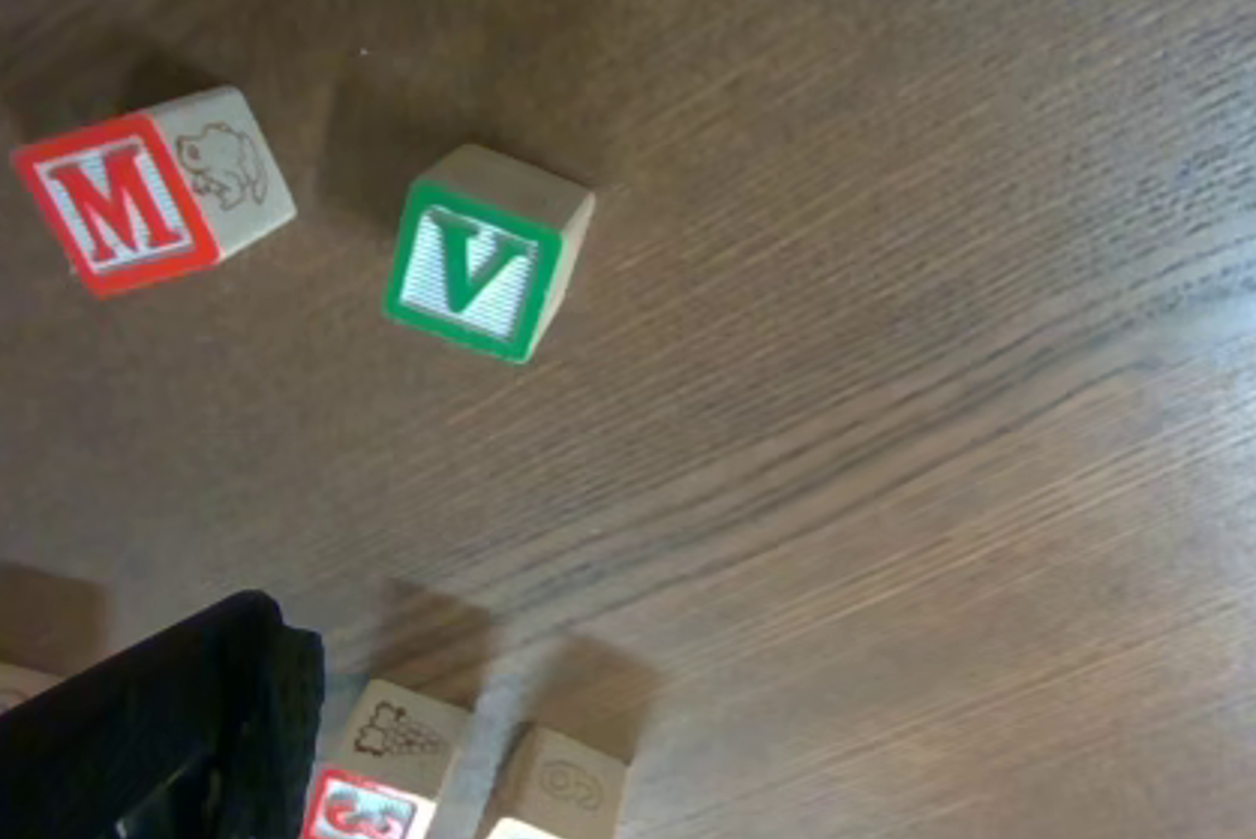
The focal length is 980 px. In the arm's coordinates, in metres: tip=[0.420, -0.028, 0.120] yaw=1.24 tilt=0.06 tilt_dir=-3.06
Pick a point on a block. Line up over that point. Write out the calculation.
Block: pixel (160, 193)
Spot straight below the gripper: (787, 248)
Error right in the picture ≈ -0.115 m
Error up in the picture ≈ 0.019 m
Picture right, in the arm's axes = (cos(yaw), sin(yaw)) = (cos(1.24), sin(1.24)) = (0.325, 0.946)
Picture up, in the arm's axes = (-sin(yaw), cos(yaw)) = (-0.946, 0.325)
Move = error right * picture right + error up * picture up = -0.115 * (0.325, 0.946) + 0.019 * (-0.946, 0.325) = (-0.055, -0.103) m
New position = tip + move = (0.420, -0.028) + (-0.055, -0.103) = (0.365, -0.131) m
Length of the move = sqrt((-0.055)^2 + (-0.103)^2) = 0.117 m
Lined up before moving (within 0.02 m)? 0.117 >= 0.02, so no
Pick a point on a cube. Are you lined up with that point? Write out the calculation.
Cube: pixel (560, 783)
Spot straight below the gripper: (787, 248)
Error right in the picture ≈ -0.057 m
Error up in the picture ≈ -0.147 m
Picture right, in the arm's axes = (cos(yaw), sin(yaw)) = (cos(1.24), sin(1.24)) = (0.325, 0.946)
Picture up, in the arm's axes = (-sin(yaw), cos(yaw)) = (-0.946, 0.325)
Move = error right * picture right + error up * picture up = -0.057 * (0.325, 0.946) + (-0.147) * (-0.946, 0.325) = (0.121, -0.102) m
New position = tip + move = (0.420, -0.028) + (0.121, -0.102) = (0.541, -0.130) m
Length of the move = sqrt(0.121^2 + (-0.102)^2) = 0.158 m
Lined up (within 0.02 m)? 0.158 >= 0.02, so no
